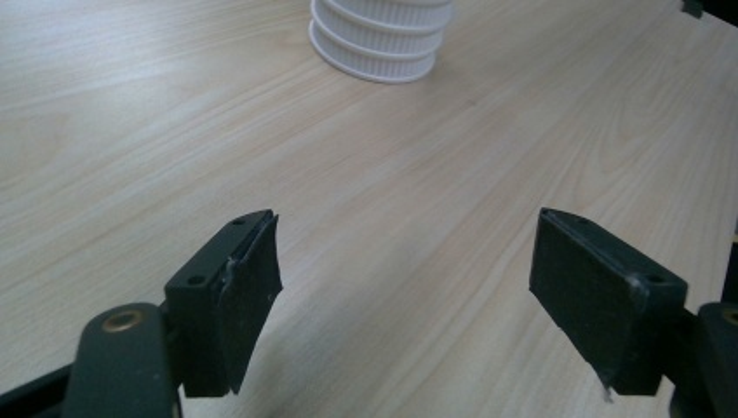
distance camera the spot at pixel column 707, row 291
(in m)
about 0.169 meters
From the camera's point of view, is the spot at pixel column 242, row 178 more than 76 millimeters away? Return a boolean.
true
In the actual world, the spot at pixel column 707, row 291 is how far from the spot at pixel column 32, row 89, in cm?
about 30.8 centimeters
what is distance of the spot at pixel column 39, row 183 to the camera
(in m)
about 0.134 meters
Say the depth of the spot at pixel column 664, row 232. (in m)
about 0.187 meters
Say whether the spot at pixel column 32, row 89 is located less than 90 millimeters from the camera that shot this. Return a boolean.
false
